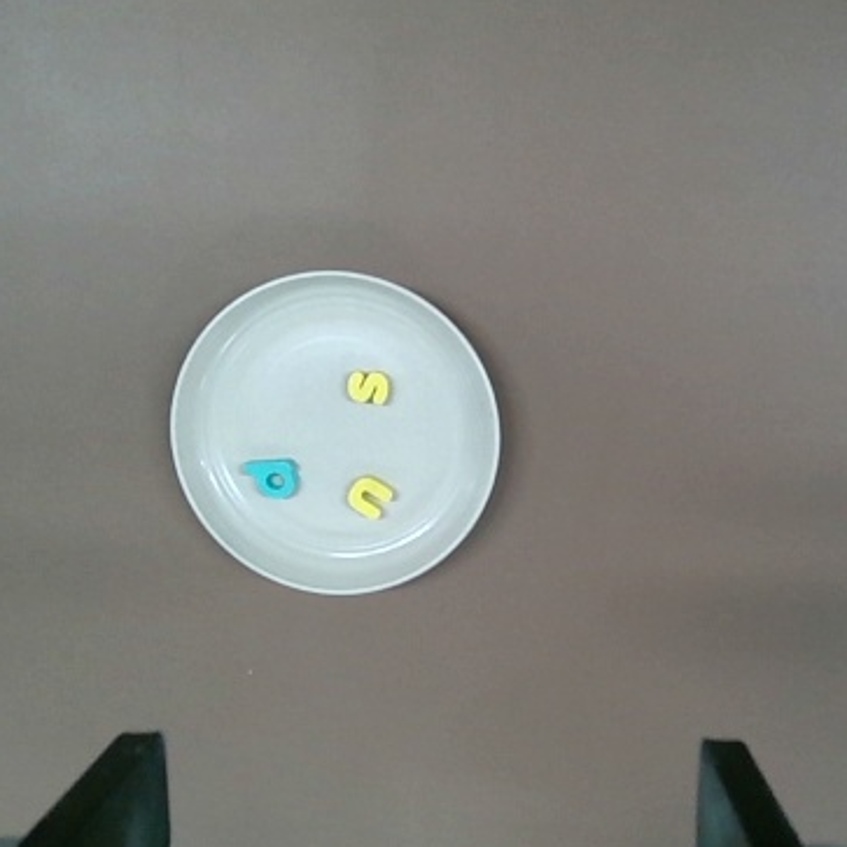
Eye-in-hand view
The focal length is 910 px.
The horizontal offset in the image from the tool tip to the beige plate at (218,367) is 157 mm left.
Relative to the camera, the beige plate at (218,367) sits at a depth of 547 mm.
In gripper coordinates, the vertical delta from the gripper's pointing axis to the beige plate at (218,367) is 53 mm up.
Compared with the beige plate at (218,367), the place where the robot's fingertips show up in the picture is lower.
